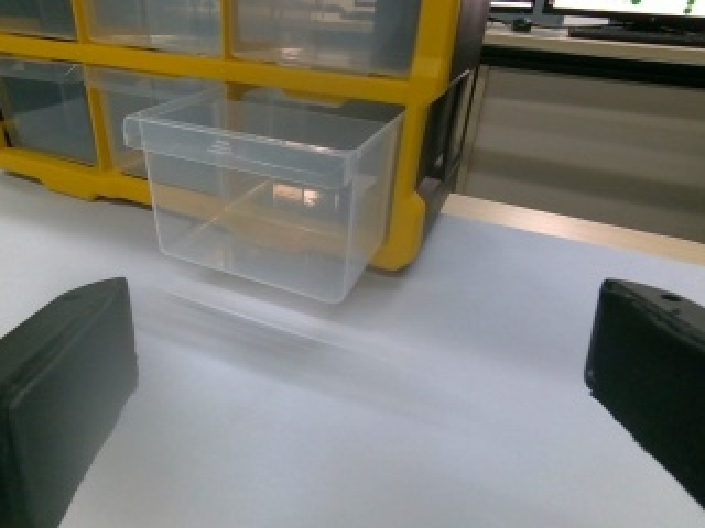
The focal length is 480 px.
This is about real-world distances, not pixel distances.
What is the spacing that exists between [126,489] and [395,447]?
0.342 ft

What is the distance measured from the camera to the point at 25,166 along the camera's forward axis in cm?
38.3

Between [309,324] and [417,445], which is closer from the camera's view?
[417,445]

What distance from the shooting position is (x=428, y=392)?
0.227 metres

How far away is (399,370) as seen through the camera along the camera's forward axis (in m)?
0.237

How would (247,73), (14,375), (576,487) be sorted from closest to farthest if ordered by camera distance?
1. (14,375)
2. (576,487)
3. (247,73)

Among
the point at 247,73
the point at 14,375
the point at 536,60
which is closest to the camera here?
the point at 14,375

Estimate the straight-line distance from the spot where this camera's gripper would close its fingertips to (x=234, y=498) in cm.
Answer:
10.7

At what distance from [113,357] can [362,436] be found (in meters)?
0.143

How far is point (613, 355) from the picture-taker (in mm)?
88

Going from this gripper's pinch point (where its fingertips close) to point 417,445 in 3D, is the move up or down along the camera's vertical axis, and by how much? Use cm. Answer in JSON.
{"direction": "down", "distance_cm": 6.9}

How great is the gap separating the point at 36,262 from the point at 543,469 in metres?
0.306

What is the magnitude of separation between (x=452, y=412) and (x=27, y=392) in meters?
0.188

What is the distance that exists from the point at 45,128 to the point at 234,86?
20.0 cm

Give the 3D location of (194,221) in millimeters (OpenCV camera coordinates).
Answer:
(-83, -22, 245)

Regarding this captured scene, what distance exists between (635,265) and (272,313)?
0.262 metres

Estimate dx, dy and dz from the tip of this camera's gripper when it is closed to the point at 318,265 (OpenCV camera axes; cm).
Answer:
(-1.7, -0.6, 11.9)

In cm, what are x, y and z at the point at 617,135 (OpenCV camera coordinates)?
(71.9, -35.1, 135.4)

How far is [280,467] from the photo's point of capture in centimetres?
18.4

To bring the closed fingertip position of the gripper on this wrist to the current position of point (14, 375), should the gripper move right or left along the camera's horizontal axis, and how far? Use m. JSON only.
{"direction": "left", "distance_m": 0.043}

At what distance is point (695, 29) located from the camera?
4.713 feet

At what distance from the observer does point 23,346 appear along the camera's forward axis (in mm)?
64

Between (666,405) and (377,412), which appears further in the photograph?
(377,412)

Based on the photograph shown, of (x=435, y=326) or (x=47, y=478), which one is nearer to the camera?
(x=47, y=478)

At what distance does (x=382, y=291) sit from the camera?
298mm

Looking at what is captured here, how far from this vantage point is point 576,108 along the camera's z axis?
135.6 centimetres

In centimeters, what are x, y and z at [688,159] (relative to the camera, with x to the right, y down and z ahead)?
(89.0, -27.9, 133.7)
